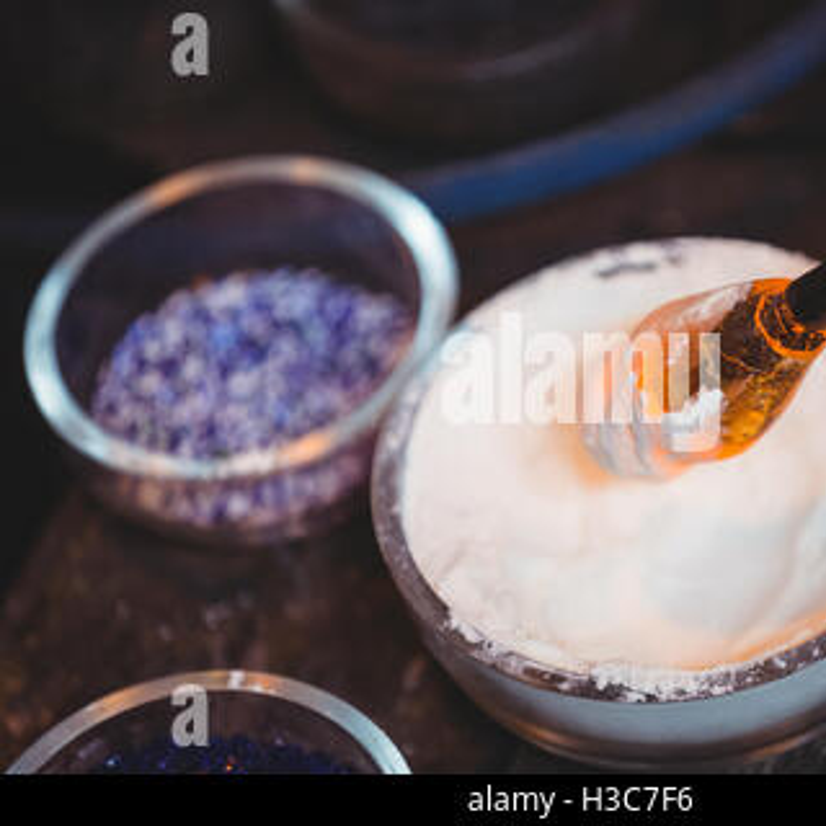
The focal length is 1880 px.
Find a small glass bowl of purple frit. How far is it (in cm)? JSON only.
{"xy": [238, 344], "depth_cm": 44.2}
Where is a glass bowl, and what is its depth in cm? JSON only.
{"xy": [687, 716], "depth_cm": 33.2}
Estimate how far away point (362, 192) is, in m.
0.442
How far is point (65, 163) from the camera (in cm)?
51.2
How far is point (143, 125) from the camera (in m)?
0.504
